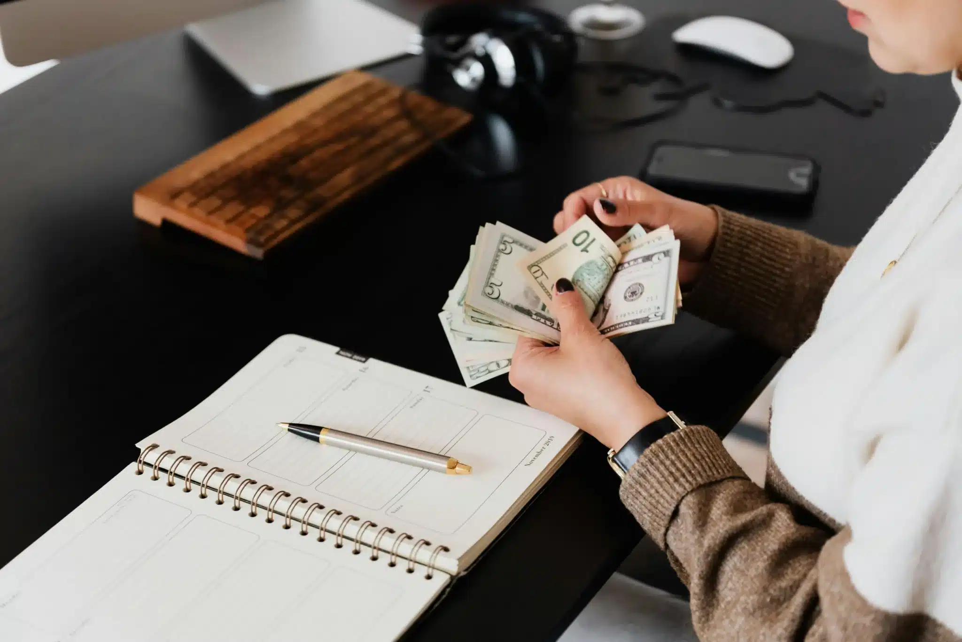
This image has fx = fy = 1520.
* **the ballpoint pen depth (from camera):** 0.844 meters
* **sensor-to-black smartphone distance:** 1.089 meters
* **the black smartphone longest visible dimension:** 0.123 meters
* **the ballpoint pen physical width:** 0.009 meters
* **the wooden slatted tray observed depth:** 1.106 meters
